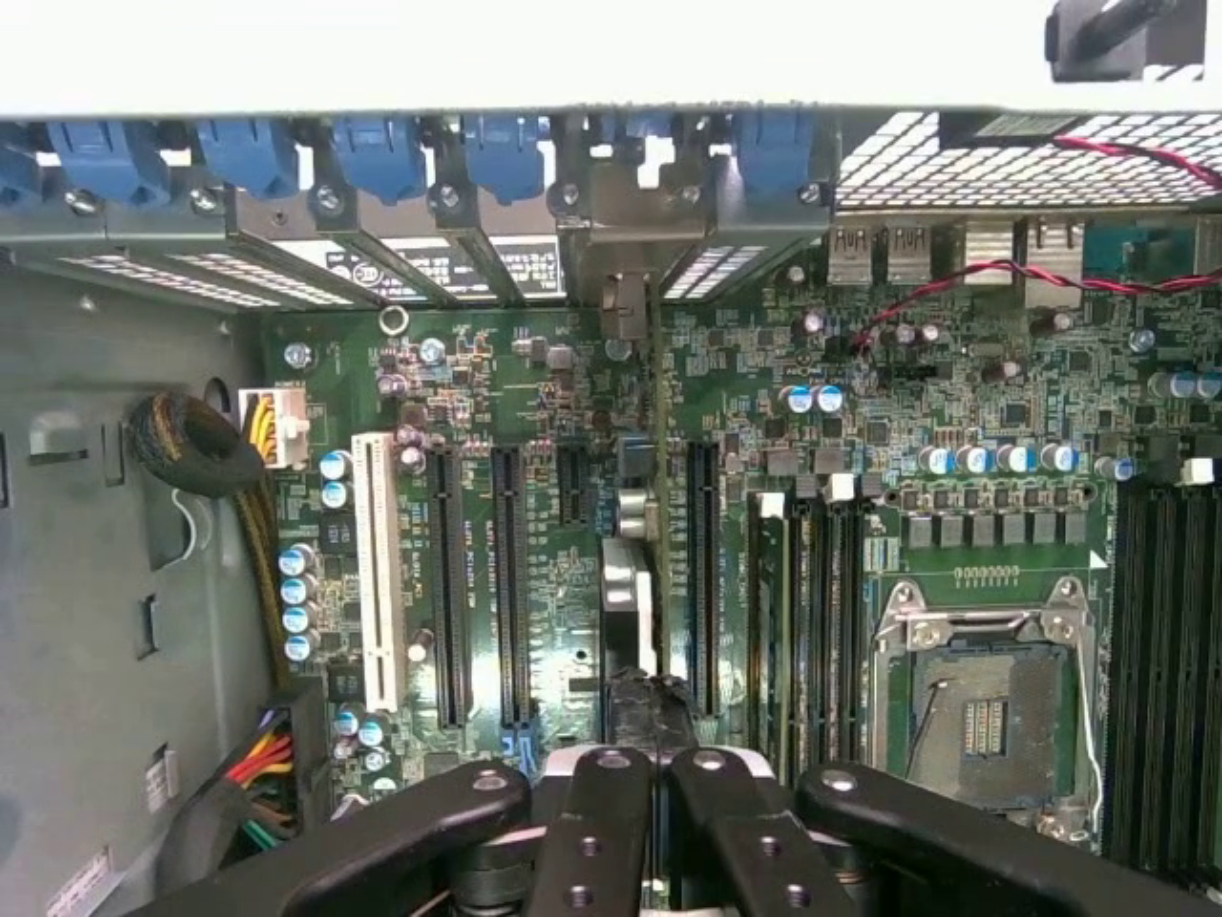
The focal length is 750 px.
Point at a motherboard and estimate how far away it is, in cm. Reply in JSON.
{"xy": [867, 553], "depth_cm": 24.5}
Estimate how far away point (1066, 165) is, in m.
0.16
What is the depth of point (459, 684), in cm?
24.2
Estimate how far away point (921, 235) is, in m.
0.22
